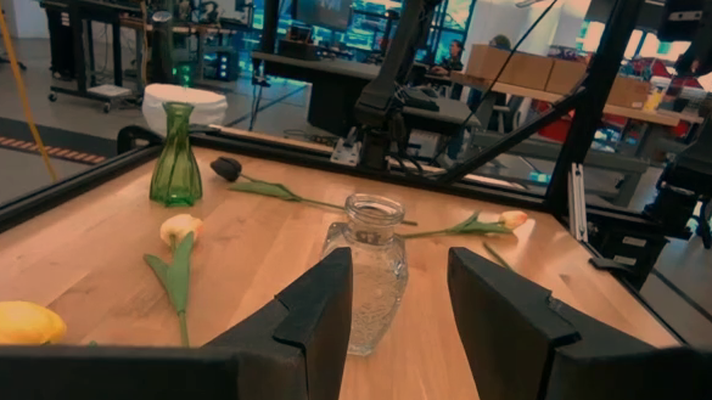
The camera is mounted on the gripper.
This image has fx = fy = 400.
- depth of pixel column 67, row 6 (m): 3.65
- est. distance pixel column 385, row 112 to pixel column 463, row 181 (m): 0.22
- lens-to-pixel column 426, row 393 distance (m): 0.30
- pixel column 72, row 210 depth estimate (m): 0.46
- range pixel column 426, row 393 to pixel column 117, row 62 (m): 5.05
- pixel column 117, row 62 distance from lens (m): 4.29
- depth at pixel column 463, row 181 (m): 0.79
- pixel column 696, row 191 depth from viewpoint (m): 0.73
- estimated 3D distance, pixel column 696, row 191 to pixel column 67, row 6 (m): 4.74
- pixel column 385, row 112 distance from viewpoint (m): 0.70
